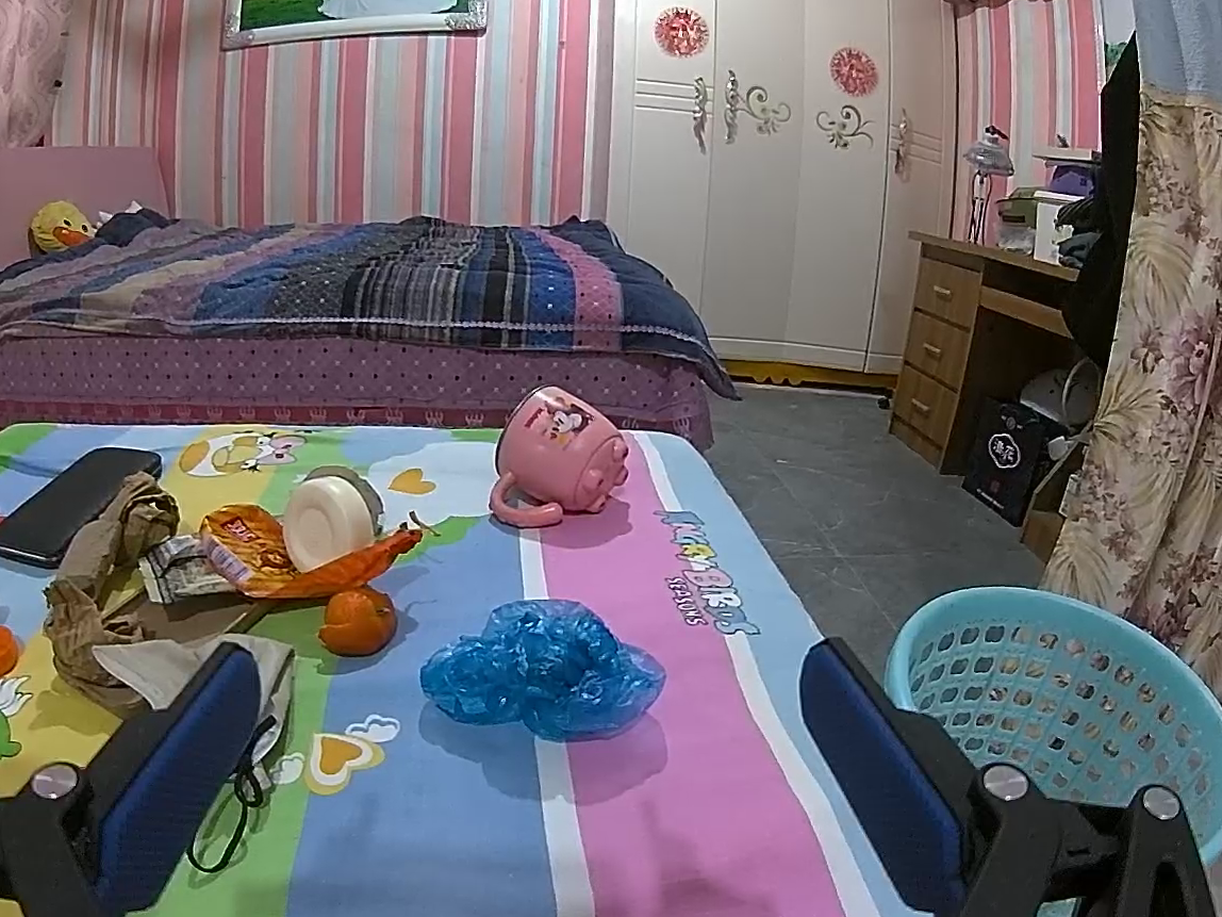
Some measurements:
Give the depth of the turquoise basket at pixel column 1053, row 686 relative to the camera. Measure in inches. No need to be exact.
13 inches
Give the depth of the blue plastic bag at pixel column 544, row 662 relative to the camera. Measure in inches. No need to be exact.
10 inches
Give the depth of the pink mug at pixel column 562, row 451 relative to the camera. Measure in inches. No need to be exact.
17 inches
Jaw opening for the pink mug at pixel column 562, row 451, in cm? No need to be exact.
8 centimetres
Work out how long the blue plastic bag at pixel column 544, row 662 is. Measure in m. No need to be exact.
0.10 metres
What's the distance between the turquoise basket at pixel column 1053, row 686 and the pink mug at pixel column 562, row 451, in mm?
396 millimetres
